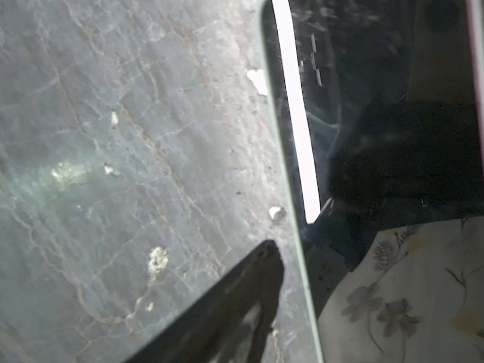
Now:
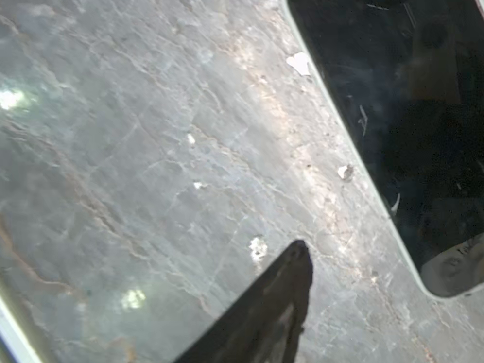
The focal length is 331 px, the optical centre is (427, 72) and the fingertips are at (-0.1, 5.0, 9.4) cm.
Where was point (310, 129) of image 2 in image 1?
[251, 155]
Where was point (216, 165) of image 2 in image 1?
[134, 157]
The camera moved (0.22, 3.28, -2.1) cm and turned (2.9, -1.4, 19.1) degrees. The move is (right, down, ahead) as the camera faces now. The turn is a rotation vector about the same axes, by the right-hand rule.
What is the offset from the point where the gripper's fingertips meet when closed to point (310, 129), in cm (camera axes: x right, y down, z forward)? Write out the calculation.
In image 1: (251, 155)
Lens distortion: small
With the camera's turn undone = (251, 155) rotated by (-2.9, 1.4, -19.1) degrees = (298, 224)
Shift in y = 224 - 129 = 95 px
Pixels from centre = 224 - 72 = 152 px
Depth = (focal length * move down - pixels from centre * move ahead) / shift = (331 * 3.28 - 152 * (-2.1)) / 95 = (1085.68 - (-319.2)) / 95 = 1404.88 / 95 = 14.8 cm
Right of the camera: about -5.3 cm
Down from the camera: about 2.4 cm
Offset = (right, down, depth) - fingertips = (-5.3, 2.4, 14.8) - (-0.1, 5.0, 9.4) = (-5.2, -2.6, 5.4) cm
If I closed now, would that point be between the fingertips? no
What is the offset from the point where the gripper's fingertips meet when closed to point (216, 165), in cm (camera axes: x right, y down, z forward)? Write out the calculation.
In image 1: (134, 157)
Lens distortion: small
With the camera's turn undone = (134, 157) rotated by (-2.9, 1.4, -19.1) degrees = (188, 264)
Shift in y = 264 - 165 = 99 px
Pixels from centre = 264 - 72 = 192 px
Depth = (focal length * move down - pixels from centre * move ahead) / shift = (331 * 3.28 - 192 * (-2.1)) / 99 = (1085.68 - (-403.2)) / 99 = 1488.88 / 99 = 15.0 cm
Right of the camera: about -9.6 cm
Down from the camera: about 4.0 cm
Offset = (right, down, depth) - fingertips = (-9.6, 4.0, 15.0) - (-0.1, 5.0, 9.4) = (-9.5, -1.0, 5.6) cm
If I closed now, would that point be between the fingertips? no
